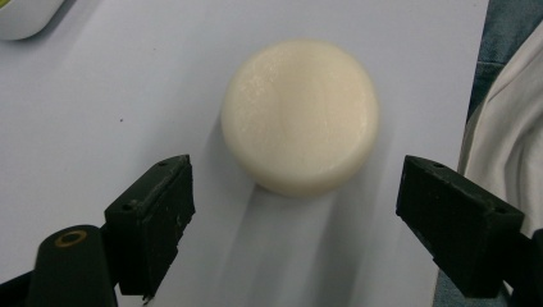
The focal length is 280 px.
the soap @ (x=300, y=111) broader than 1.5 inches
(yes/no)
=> yes
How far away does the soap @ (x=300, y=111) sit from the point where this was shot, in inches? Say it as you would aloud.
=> four inches
